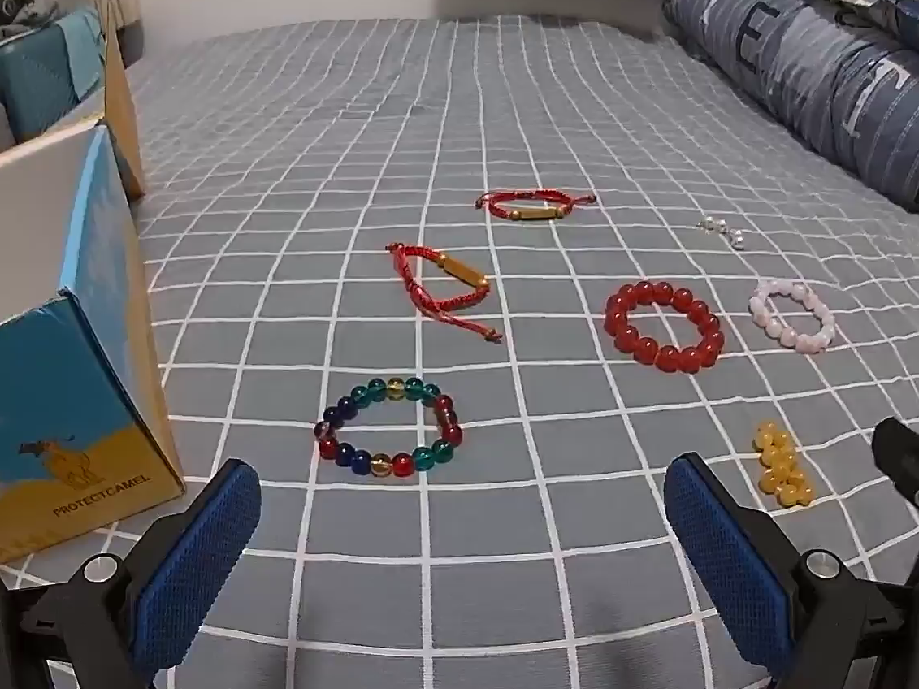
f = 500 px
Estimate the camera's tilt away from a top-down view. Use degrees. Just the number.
48

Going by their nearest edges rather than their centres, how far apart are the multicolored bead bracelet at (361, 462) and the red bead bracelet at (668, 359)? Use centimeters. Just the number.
10.2

